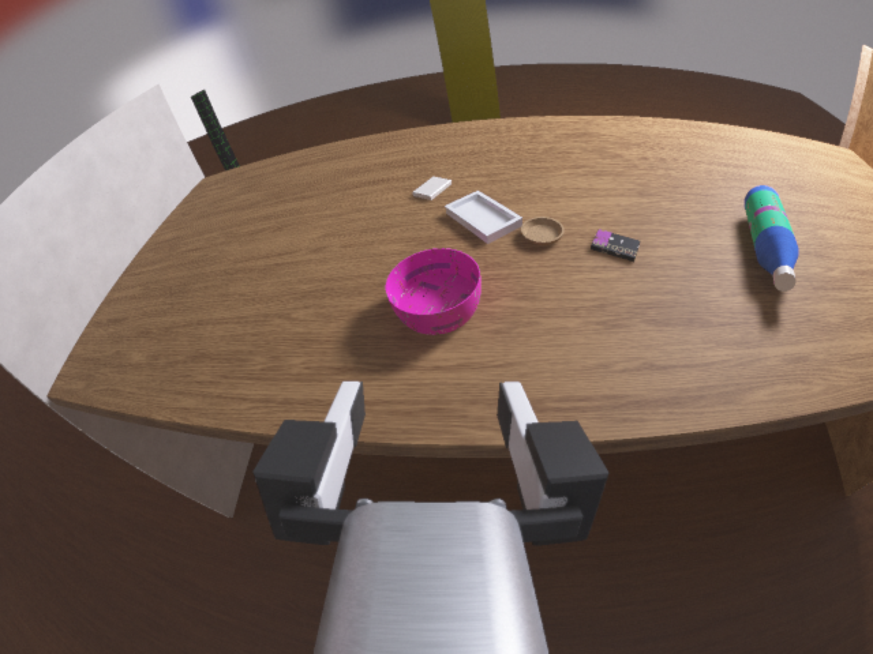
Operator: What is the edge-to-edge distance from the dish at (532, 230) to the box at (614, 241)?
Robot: 0.039 meters
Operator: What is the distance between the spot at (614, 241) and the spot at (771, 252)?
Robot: 0.214 meters
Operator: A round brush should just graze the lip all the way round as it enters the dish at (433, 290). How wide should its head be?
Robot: 0.101 meters
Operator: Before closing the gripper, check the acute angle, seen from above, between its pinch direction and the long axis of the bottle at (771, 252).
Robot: 63°
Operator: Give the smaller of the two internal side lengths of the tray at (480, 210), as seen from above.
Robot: 0.049 meters
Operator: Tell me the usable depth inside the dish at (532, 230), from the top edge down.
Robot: 0.008 meters
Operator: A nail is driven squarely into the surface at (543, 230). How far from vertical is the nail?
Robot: 2°
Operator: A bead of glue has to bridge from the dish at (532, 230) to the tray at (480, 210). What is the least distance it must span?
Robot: 0.007 meters
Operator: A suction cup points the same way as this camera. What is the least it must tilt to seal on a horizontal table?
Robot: 41°
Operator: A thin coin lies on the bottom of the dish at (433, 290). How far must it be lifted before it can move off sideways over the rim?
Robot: 0.034 meters
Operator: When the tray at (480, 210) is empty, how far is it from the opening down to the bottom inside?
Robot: 0.008 meters
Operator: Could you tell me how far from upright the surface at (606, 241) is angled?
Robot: 89°
